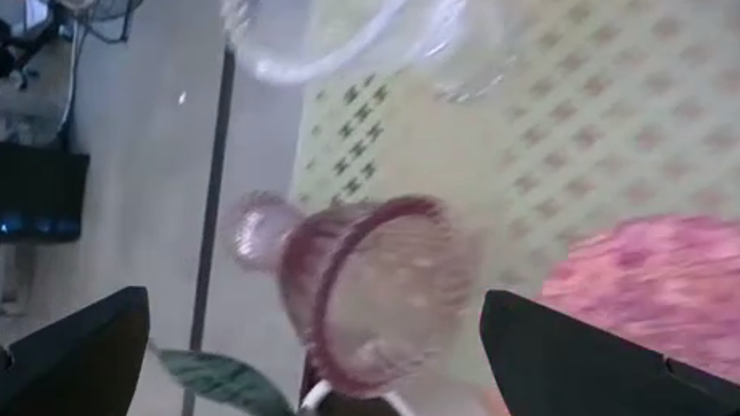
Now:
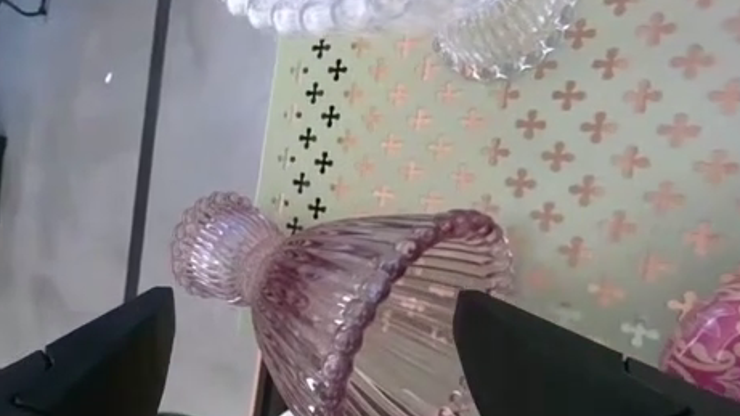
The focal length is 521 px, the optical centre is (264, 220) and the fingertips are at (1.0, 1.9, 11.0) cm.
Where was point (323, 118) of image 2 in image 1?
[340, 133]
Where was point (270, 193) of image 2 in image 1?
[302, 191]
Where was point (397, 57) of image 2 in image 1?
[394, 85]
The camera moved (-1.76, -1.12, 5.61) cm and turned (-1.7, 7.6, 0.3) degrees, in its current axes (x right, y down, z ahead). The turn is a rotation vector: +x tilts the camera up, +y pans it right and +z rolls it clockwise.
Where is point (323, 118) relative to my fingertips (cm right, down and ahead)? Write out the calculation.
In image 1: (340, 133)
Lens distortion: small
Corrected for the turn = (340, 133) rotated by (1.7, -7.6, -0.3) degrees = (270, 118)
Disparity in x = 270 − 323 = -53 px
Pixels from centre = 270 − 264 = 6 px
Depth = (focal length × move right − pixels from centre × move ahead) ÷ disparity = (521 × (-1.76) − 6 × 5.61) ÷ (-53) = (-916.96 − 33.66) ÷ (-53) = -950.62 ÷ (-53) = 17.9 cm
Right of the camera = (x − centre x) × depth ÷ focal length = (323 − 264) × 17.9 ÷ 521 = 2.0 cm
Down from the camera = (y − centre y) × depth ÷ focal length = (118 − 220) × 17.9 ÷ 521 = -3.5 cm
Offset = (right, down, depth) − fingertips = (2.0, -3.5, 17.9) − (1.0, 1.9, 11.0) = (1.0, -5.4, 6.9) cm
Between the fingers? no
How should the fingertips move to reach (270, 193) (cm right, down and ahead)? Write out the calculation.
In image 1: (302, 191)
Lens distortion: small
Corrected for the turn = (302, 191) rotated by (1.7, -7.6, -0.3) degrees = (233, 175)
Disparity in x = 233 − 270 = -37 px
Pixels from centre = 233 − 264 = -31 px
Depth = (focal length × move right − pixels from centre × move ahead) ÷ disparity = (521 × (-1.76) − (-31) × 5.61) ÷ (-37) = (-916.96 − (-173.91)) ÷ (-37) = -743.05 ÷ (-37) = 20.1 cm
Right of the camera = (x − centre x) × depth ÷ focal length = (270 − 264) × 20.1 ÷ 521 = 0.2 cm
Down from the camera = (y − centre y) × depth ÷ focal length = (193 − 220) × 20.1 ÷ 521 = -1.0 cm
Offset = (right, down, depth) − fingertips = (0.2, -1.0, 20.1) − (1.0, 1.9, 11.0) = (-0.8, -2.9, 9.1) cm
Between the fingers? no
